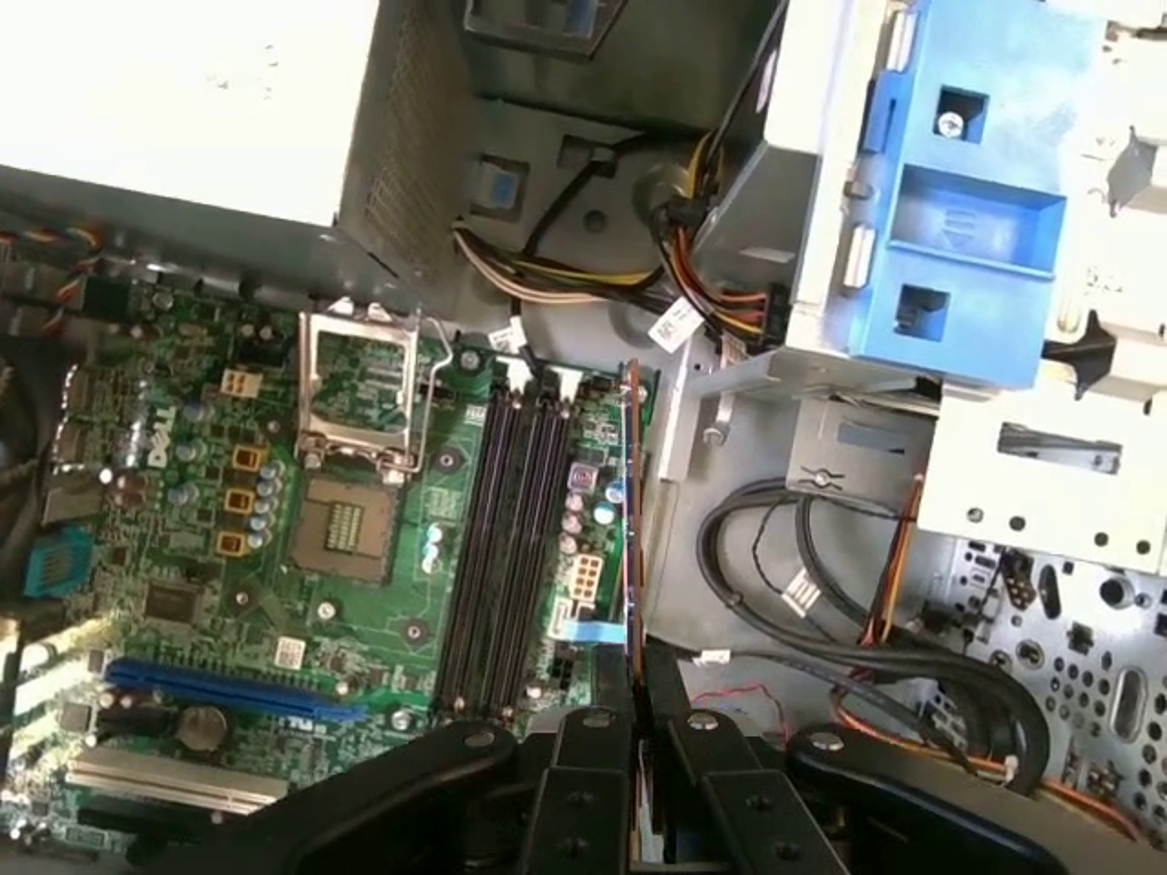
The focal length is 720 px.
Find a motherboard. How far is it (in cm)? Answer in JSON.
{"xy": [334, 529], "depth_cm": 30.5}
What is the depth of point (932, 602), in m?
0.32
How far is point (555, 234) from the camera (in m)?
0.31
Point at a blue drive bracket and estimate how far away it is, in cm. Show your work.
Pixel: (967, 132)
Endpoints: (859, 163), (1065, 203)
Size in pixels = √((1065 - 859)² + (203 - 163)²) = 210 px
Actual size ≈ 4.5 cm
Depth = focal length × actual size / size in pixels = 720 × 4.5 / 210 = 15.4 cm
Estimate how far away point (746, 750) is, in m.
0.11
